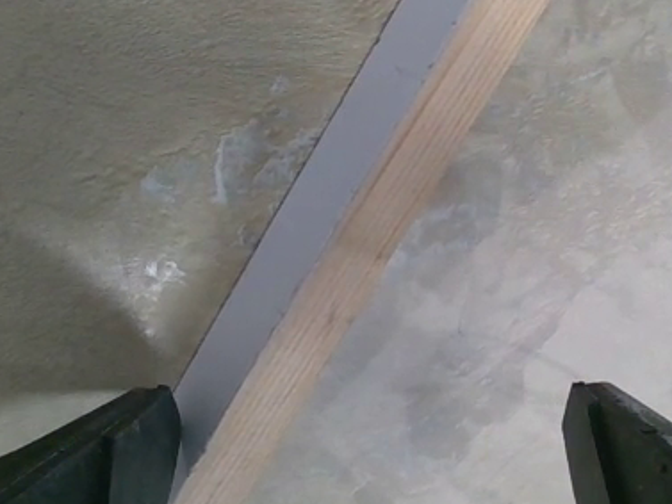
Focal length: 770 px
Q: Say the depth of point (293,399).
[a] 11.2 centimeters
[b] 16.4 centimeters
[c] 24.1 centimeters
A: b
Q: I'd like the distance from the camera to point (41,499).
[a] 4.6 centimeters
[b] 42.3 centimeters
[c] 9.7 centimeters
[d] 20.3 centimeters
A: c
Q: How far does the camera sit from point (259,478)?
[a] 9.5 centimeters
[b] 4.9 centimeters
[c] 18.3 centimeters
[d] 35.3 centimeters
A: c
